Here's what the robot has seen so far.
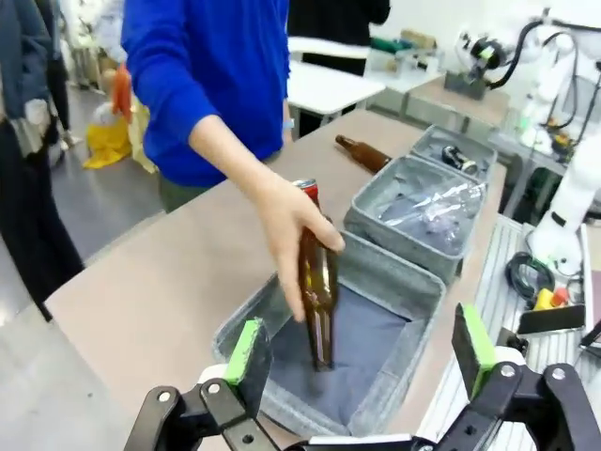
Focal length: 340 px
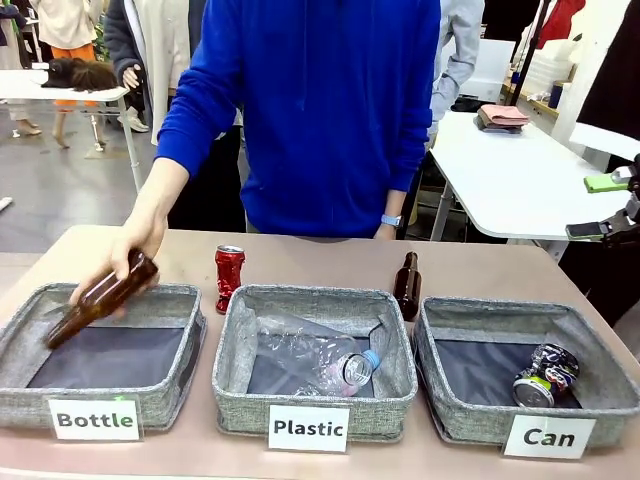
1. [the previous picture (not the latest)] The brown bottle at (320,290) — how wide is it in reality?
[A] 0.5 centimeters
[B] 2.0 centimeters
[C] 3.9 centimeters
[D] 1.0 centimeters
C
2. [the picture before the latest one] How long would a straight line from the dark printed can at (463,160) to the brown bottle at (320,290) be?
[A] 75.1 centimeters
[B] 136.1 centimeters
A
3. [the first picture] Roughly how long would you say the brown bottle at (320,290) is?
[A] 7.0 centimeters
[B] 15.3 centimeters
B
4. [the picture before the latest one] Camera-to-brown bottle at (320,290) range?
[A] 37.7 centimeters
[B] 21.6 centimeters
A
